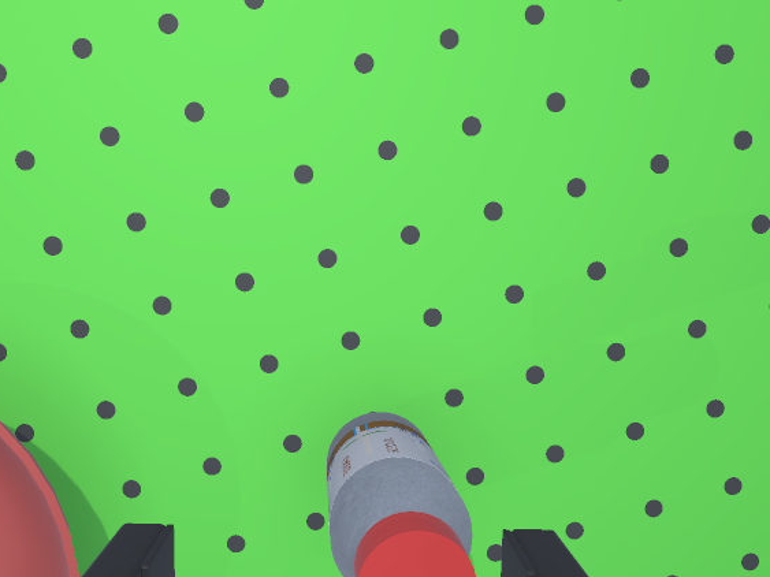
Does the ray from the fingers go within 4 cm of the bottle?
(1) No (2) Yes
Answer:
2
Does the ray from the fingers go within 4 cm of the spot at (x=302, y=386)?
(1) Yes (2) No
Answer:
1
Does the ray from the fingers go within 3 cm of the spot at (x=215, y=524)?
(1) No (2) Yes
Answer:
1
